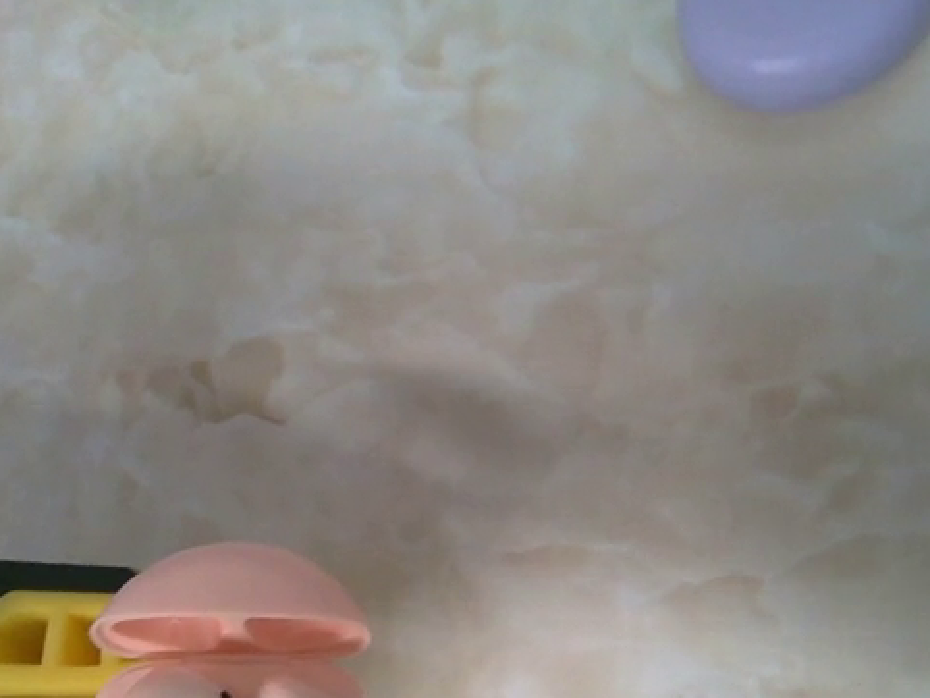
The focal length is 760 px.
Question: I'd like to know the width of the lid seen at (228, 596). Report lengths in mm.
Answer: about 19 millimetres

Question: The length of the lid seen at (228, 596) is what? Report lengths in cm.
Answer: about 4.0 centimetres

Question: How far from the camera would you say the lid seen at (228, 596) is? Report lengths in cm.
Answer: about 12.7 centimetres

